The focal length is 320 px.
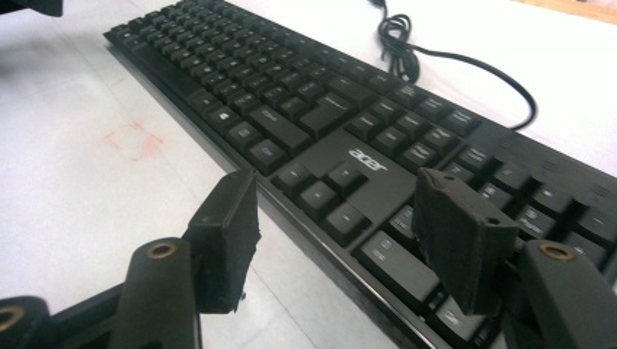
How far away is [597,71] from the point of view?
247mm

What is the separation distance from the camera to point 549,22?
1.000 feet

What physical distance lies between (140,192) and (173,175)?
0.022 metres

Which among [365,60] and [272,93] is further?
[365,60]

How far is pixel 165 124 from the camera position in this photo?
0.239 meters

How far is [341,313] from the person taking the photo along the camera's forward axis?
0.139 metres

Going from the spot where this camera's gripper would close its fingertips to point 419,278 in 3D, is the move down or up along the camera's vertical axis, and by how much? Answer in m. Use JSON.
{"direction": "down", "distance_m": 0.036}

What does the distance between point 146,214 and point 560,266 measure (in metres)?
0.188

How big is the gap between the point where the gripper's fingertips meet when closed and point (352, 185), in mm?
53

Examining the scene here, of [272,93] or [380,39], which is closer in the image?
[272,93]

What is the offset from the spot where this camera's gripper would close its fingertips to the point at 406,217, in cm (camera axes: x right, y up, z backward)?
(3.7, -1.4, -3.5)

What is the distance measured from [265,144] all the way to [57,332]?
5.50 inches

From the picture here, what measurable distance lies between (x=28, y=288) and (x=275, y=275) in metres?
0.124

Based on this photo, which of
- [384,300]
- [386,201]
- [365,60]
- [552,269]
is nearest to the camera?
[552,269]

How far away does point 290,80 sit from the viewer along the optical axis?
0.744 ft

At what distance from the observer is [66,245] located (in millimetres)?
172

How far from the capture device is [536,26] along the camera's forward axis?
0.302m

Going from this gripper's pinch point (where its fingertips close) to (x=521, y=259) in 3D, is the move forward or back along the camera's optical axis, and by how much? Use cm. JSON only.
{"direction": "back", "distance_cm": 4.7}

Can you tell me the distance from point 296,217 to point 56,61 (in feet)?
1.089

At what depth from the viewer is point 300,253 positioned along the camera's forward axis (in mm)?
160

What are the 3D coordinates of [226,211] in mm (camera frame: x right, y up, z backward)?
(-19, -9, -76)

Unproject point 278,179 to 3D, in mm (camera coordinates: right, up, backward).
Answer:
(-16, -3, -169)

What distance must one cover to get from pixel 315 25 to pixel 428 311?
301 mm

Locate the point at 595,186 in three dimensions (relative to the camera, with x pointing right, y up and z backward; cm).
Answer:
(13.8, -0.6, -15.1)

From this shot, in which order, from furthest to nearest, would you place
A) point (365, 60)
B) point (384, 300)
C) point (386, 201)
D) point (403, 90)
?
point (365, 60), point (403, 90), point (386, 201), point (384, 300)

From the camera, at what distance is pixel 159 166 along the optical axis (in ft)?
0.685
